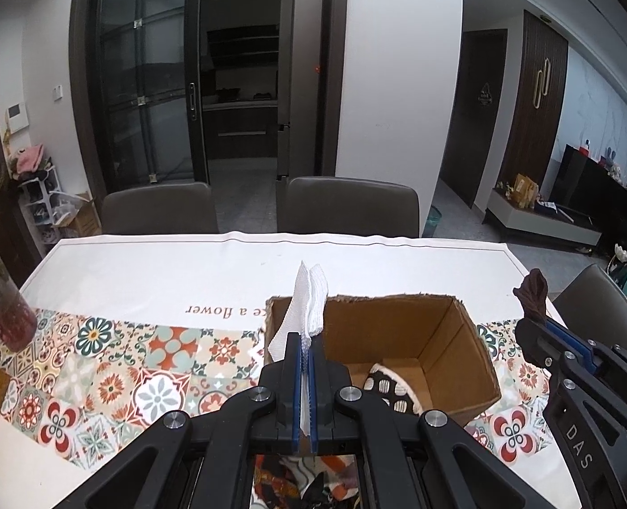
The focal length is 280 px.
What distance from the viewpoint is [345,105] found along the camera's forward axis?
120.7 centimetres

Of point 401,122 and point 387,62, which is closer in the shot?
point 387,62

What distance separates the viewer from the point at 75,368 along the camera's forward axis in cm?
32.3

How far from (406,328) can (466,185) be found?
10.311 ft

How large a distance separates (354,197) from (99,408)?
72.8 centimetres

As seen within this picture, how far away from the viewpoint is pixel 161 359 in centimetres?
37.6

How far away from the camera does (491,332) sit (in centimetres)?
45.5

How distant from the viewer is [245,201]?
2.413m

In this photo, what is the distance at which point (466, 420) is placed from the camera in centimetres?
22.4

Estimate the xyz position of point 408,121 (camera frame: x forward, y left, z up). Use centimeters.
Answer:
(125.0, -49.2, 69.1)

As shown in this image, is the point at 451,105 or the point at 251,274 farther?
the point at 451,105

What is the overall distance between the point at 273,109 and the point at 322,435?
11.327 ft

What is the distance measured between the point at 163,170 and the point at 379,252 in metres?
1.480

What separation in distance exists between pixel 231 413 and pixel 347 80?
1.395 metres

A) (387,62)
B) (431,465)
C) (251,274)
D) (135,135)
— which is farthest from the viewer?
(135,135)

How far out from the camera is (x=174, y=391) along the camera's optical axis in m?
0.336

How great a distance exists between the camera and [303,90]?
132.4 cm

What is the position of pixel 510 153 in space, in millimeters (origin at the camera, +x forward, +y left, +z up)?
(1992, -1875, 990)

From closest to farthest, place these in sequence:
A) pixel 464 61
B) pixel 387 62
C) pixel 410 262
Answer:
pixel 410 262 < pixel 387 62 < pixel 464 61

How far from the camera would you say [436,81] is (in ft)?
3.612

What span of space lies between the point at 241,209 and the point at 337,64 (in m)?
1.499

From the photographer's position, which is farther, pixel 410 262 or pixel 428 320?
pixel 410 262

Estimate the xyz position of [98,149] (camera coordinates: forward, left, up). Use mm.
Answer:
(1284, 1380, 711)
